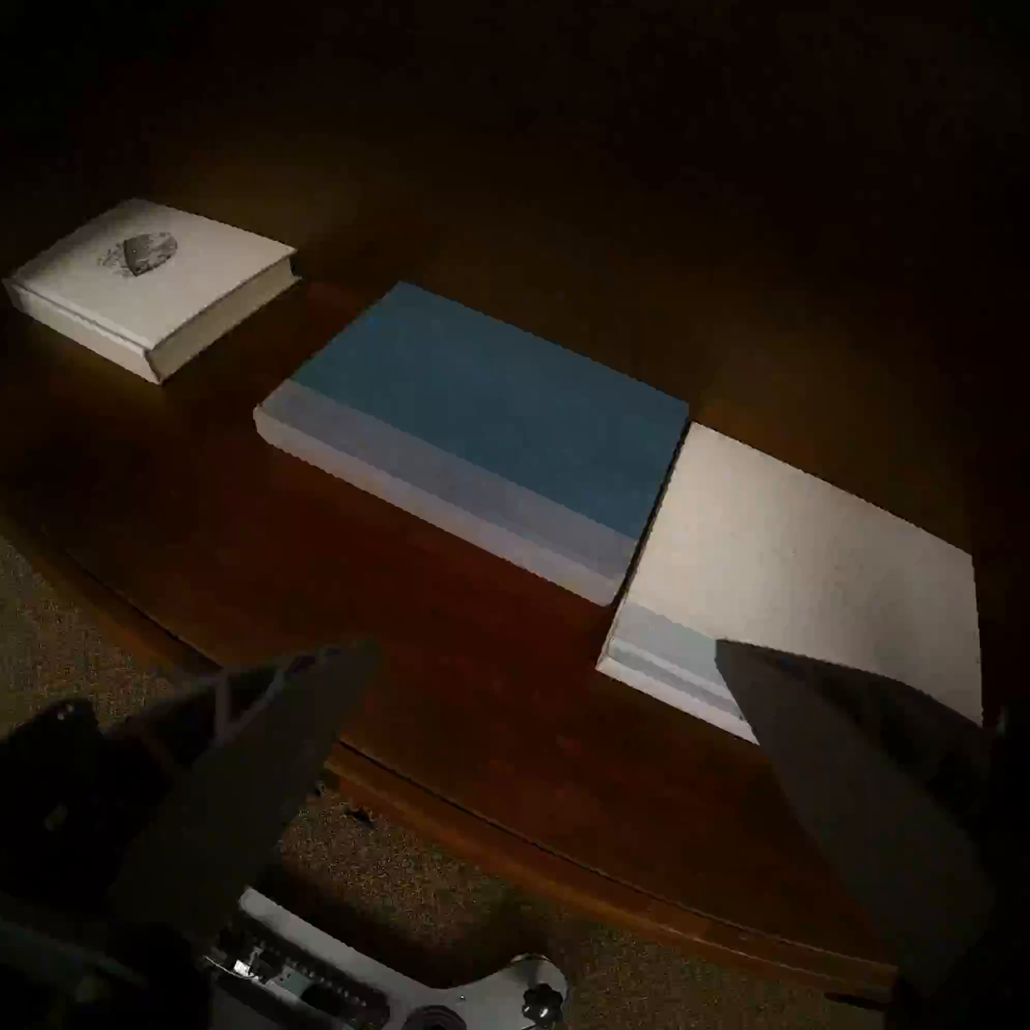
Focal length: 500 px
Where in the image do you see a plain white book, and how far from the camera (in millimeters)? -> <805, 561>, 309 mm
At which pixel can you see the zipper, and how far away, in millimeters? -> I can't tell, because I don't see any zipper.
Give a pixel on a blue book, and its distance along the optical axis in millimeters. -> <489, 432>, 310 mm
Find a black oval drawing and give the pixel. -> <151, 252>
